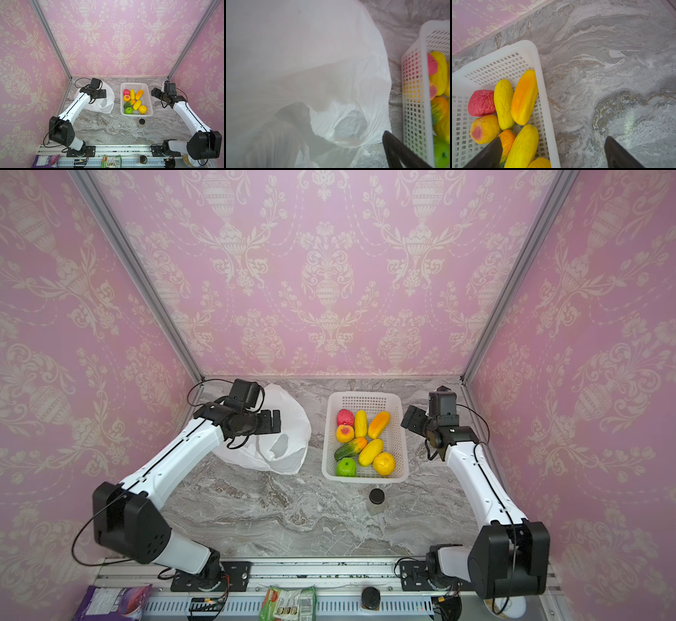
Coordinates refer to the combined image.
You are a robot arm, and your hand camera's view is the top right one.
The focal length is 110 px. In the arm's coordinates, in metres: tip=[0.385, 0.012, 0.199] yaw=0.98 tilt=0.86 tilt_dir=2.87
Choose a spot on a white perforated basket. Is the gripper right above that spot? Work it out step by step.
White perforated basket: at (493, 61)
Going straight down, the gripper lands at: (578, 128)
Offset right in the image ~ -0.171 m
Offset up in the image ~ 0.138 m
Image right, in the arm's axes = (cos(yaw), sin(yaw)) = (cos(0.98), sin(0.98)) = (0.557, 0.830)
Image up, in the arm's axes = (-sin(yaw), cos(yaw)) = (-0.830, 0.557)
Move = offset right * image right + offset up * image up = -0.171 * (0.557, 0.830) + 0.138 * (-0.830, 0.557) = (-0.210, -0.065) m
Goal = tip + move = (0.385, 0.012) + (-0.210, -0.065) = (0.175, -0.053) m
Length of the move = sqrt((-0.210)**2 + (-0.065)**2) = 0.220 m
Lined up (within 0.02 m)? 0.220 >= 0.02, so no
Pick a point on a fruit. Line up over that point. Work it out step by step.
Fruit: at (522, 98)
Going straight down, the gripper lands at: (578, 128)
Offset right in the image ~ -0.117 m
Offset up in the image ~ 0.061 m
Image right, in the arm's axes = (cos(yaw), sin(yaw)) = (cos(0.98), sin(0.98)) = (0.557, 0.830)
Image up, in the arm's axes = (-sin(yaw), cos(yaw)) = (-0.830, 0.557)
Move = offset right * image right + offset up * image up = -0.117 * (0.557, 0.830) + 0.061 * (-0.830, 0.557) = (-0.116, -0.063) m
Goal = tip + move = (0.385, 0.012) + (-0.116, -0.063) = (0.269, -0.051) m
Length of the move = sqrt((-0.116)**2 + (-0.063)**2) = 0.132 m
Lined up before the move (within 0.02 m)? 0.132 >= 0.02, so no
